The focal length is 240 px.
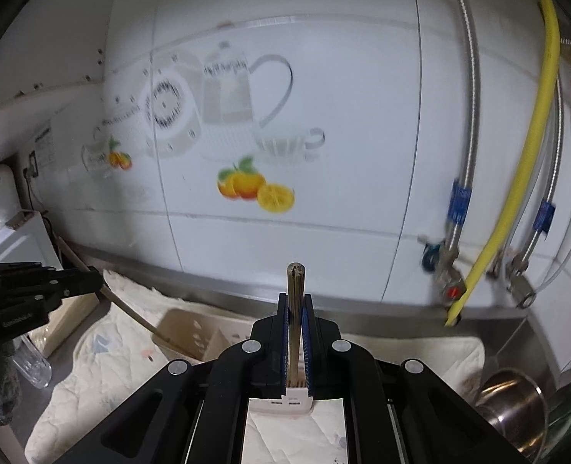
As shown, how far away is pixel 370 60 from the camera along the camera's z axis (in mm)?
182

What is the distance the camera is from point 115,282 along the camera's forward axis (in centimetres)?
38.5

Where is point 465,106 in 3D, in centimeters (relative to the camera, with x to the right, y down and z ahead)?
(19.1, -13.8, 17.2)

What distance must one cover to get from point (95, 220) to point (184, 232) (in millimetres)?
271

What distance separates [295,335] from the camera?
11.5 centimetres

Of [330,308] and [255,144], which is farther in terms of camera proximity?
[330,308]

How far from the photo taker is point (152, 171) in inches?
11.99

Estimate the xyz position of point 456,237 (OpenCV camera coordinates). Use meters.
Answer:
(0.186, 0.004, 0.209)

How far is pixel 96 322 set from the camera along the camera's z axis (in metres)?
0.360

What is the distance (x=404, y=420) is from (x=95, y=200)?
552 millimetres

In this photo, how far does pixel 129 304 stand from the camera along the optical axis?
408 mm

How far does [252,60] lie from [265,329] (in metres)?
0.259

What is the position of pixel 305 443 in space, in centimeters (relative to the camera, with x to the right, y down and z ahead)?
(2.5, 28.3, 22.1)

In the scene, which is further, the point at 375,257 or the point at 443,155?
the point at 375,257

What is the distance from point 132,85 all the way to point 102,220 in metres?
0.291

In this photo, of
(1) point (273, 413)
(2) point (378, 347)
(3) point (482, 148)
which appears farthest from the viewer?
(2) point (378, 347)

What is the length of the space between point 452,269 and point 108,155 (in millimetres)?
527

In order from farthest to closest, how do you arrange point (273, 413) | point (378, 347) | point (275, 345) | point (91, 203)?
1. point (91, 203)
2. point (378, 347)
3. point (273, 413)
4. point (275, 345)

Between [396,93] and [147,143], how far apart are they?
326mm

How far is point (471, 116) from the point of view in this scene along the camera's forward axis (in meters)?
0.147

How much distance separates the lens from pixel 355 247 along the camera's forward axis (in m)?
0.287

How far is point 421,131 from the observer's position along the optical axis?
20.3 centimetres

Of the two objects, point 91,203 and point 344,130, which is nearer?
point 344,130
